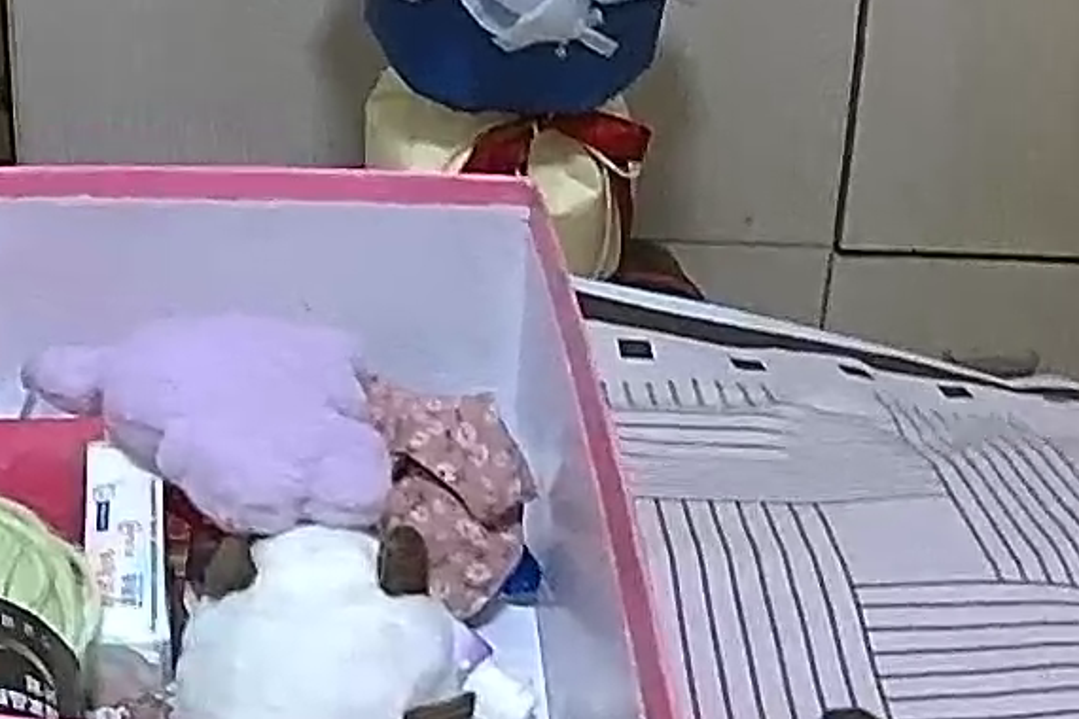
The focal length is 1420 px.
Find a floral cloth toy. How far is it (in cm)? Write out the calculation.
Position in the image: (451, 466)
Endpoints: (440, 394), (482, 609)
Span in the image = √((482 - 440)² + (609 - 394)²) = 219 px
True span ≈ 6.8 cm
Distance from the camera = focal length × true span / span in the image = 1420 × 6.8 / 219 = 44.1 cm
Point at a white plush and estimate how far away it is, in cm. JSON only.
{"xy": [318, 636], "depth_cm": 32.9}
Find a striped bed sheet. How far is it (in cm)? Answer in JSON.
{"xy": [981, 589], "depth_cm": 45.5}
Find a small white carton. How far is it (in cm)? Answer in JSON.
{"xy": [129, 551], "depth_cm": 37.2}
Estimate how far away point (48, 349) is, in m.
0.513
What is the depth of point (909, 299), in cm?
119.7
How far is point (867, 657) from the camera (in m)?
0.426
